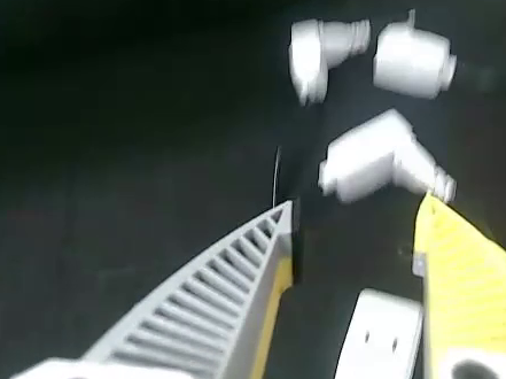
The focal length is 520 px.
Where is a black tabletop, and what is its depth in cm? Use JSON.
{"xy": [109, 151], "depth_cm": 33.1}
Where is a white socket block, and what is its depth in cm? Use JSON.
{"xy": [374, 348], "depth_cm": 22.9}
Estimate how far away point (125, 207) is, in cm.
29.7
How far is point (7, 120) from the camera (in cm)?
36.1
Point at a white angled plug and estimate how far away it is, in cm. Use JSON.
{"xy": [372, 164], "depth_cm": 29.5}
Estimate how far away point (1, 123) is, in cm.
35.9
